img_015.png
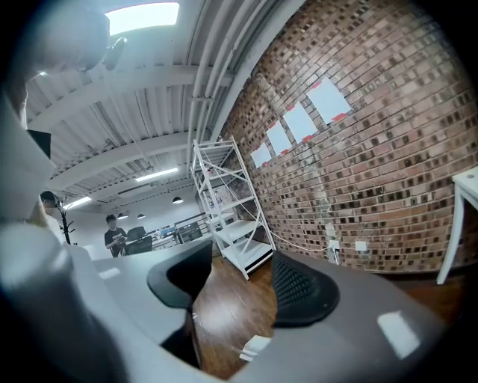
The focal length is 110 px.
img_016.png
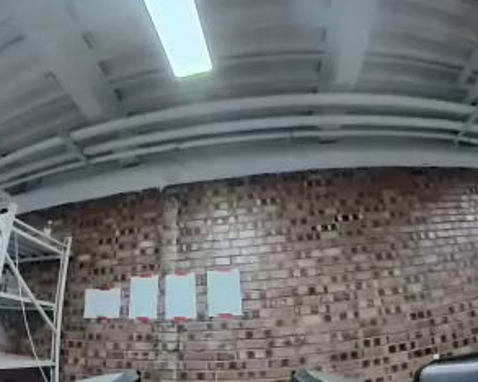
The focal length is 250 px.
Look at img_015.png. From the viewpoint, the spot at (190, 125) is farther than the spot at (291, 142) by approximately 2.7 feet.
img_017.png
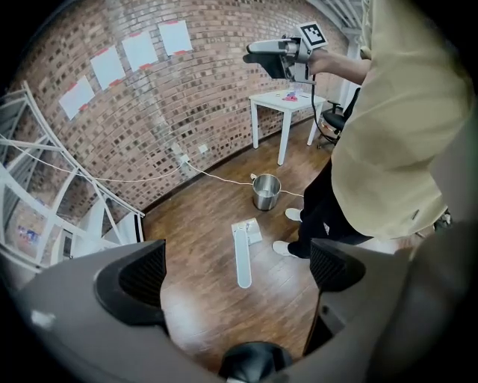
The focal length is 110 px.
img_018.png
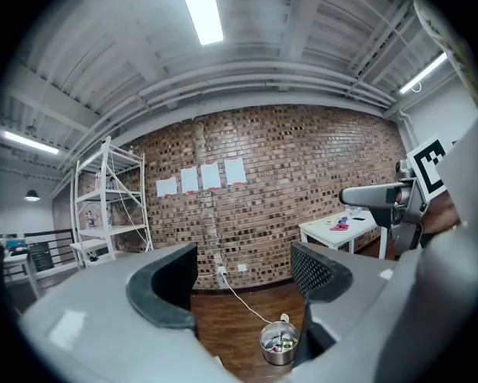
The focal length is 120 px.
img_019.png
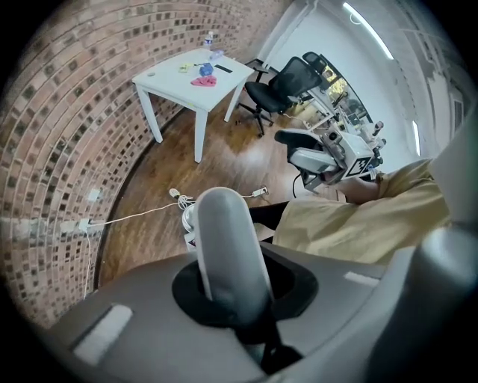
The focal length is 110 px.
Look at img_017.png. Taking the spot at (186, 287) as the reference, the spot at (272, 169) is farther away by 2.1 feet.
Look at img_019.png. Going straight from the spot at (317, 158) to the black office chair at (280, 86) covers 5.3 feet.
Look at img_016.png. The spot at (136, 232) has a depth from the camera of 5.6 feet.
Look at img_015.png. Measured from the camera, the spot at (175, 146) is 7.4 feet away.
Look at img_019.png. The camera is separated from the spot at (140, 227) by 2.7 feet.
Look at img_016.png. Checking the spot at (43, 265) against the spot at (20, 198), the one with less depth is the spot at (43, 265).
